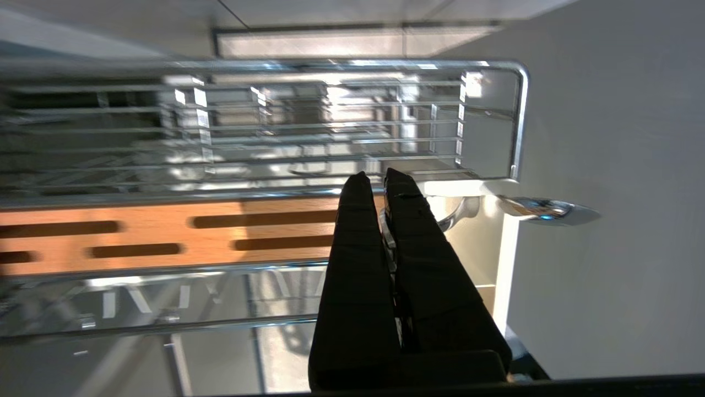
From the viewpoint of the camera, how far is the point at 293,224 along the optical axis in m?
0.227

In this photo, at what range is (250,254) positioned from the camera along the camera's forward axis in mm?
231

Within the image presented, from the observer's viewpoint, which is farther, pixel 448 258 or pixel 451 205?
pixel 451 205

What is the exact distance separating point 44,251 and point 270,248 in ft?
0.453

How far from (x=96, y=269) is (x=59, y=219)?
0.125ft

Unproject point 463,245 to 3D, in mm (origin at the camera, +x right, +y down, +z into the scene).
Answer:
(77, 30, 248)

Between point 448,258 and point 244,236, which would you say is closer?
point 448,258

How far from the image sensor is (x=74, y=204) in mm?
213

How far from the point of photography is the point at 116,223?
8.56 inches

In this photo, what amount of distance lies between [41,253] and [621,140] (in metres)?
0.361

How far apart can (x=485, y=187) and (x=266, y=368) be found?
92.4cm

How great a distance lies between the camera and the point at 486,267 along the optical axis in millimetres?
232

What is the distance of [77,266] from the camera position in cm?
22.5

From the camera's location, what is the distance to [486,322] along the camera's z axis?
2.88 inches

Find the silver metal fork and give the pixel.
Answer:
(546, 211)

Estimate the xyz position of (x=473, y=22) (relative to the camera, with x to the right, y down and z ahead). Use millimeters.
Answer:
(235, -348, 686)

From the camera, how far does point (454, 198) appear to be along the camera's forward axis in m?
0.232

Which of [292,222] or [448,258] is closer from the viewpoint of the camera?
[448,258]
